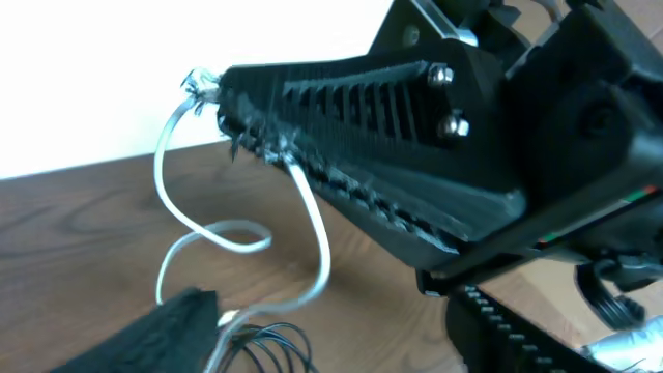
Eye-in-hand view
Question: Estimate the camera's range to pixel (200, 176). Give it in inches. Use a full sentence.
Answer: The camera sees pixel (200, 176) at a depth of 24.1 inches.

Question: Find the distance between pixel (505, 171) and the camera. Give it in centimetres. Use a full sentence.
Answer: The depth of pixel (505, 171) is 7.7 centimetres.

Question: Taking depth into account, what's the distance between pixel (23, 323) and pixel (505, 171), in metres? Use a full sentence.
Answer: The Euclidean distance from pixel (23, 323) to pixel (505, 171) measures 0.506 metres.

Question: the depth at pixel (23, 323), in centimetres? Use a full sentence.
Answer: Along the camera's viewing axis, pixel (23, 323) is 36.9 centimetres out.

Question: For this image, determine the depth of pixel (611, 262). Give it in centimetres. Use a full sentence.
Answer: The distance between the lens and pixel (611, 262) is 10.4 centimetres.

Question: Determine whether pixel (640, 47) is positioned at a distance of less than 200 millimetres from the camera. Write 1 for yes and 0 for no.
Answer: 1

